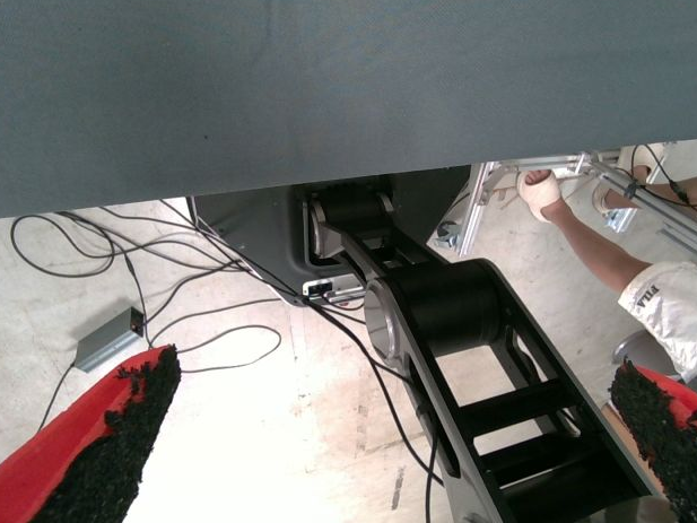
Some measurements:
[request] is the camera less than 10 cm away from the surface at (437, 162)
[reply] No
[request] is the camera less than 50 cm away from the surface at (388, 166)
[reply] Yes
[request] is the camera less than 12 cm away from the surface at (26, 26)
[reply] No
[request] is the camera less than 100 cm away from the surface at (461, 319)
[reply] Yes
